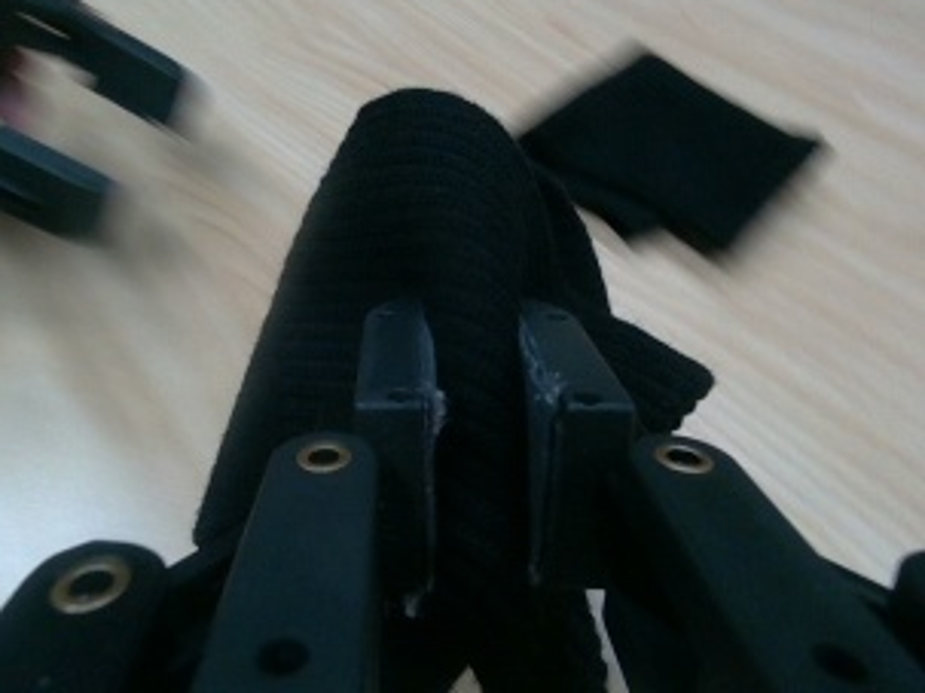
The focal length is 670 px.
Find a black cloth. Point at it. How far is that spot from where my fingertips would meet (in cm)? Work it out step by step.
Where the fingertips would meet: at (451, 364), depth ≈ 11.2 cm
Black cloth: at (663, 157), depth ≈ 25.7 cm
Forward = object depth − fingertip depth = 25.7 − 11.2 = 14.5 cm
Right of the fingertips ≈ 9.4 cm
Down from the fingertips ≈ -7.2 cm
Straight-line distance = √(forward² + right² + down²) = √(14.5² + 9.4² + (-7.2)²) = 18.7 cm
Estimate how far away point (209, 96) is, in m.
0.321
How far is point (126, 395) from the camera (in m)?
0.222
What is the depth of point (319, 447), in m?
0.074
